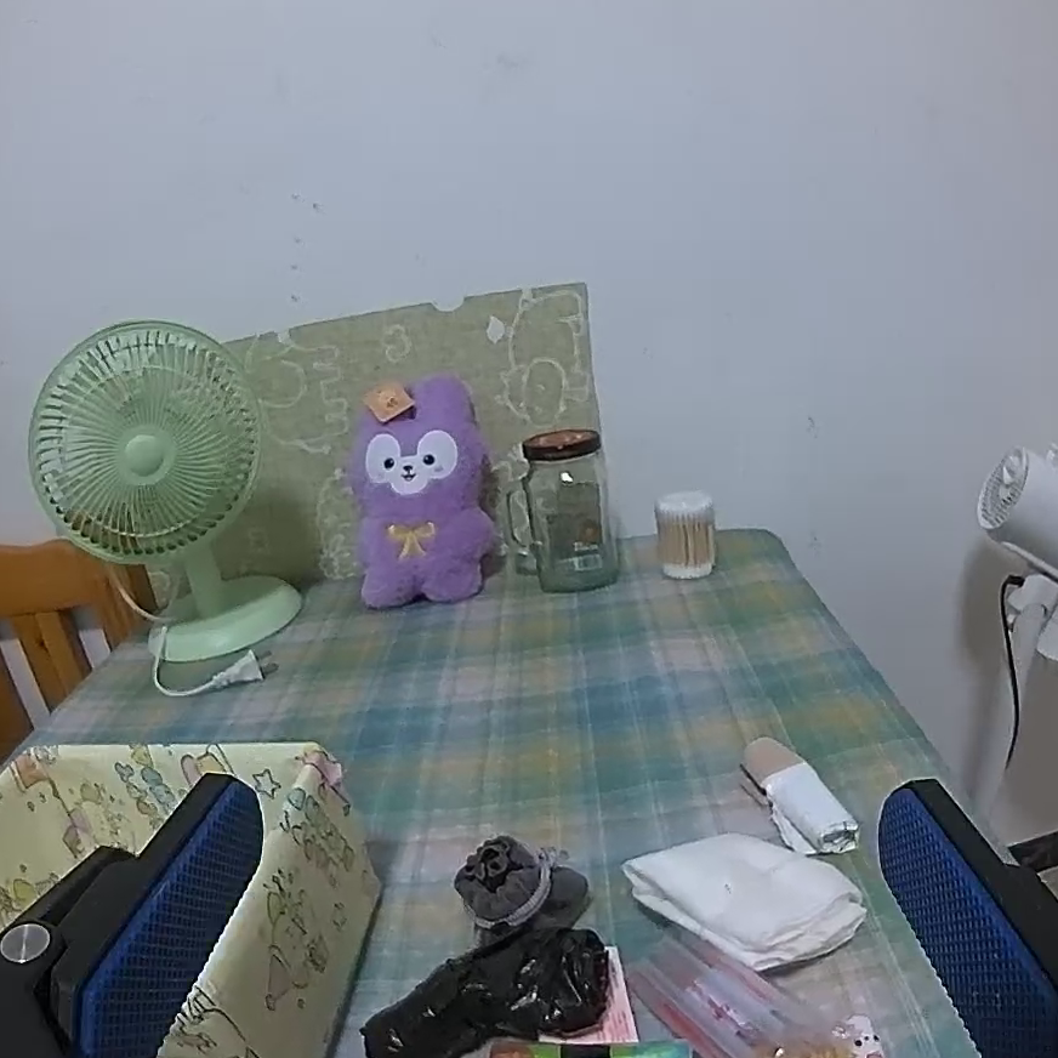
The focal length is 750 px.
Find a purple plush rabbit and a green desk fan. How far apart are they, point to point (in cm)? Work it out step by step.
Purple plush rabbit: pixel (417, 512), depth ~ 68.4 cm
Green desk fan: pixel (144, 489), depth ~ 55.1 cm
Offset in the image plane ~ 21.4 cm
Depth offset = 68.4 - 55.1 = 13.3 cm
Total distance = sqrt(offset in the image plane**2 + depth offset**2) = sqrt(21.4**2 + 13.3**2) = 25.2 cm
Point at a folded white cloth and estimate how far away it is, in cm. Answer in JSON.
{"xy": [752, 900], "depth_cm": 27.7}
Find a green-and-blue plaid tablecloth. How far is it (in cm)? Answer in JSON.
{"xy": [575, 683], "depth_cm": 53.9}
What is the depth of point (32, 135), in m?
0.598
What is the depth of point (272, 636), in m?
0.686
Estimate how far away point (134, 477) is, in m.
0.541
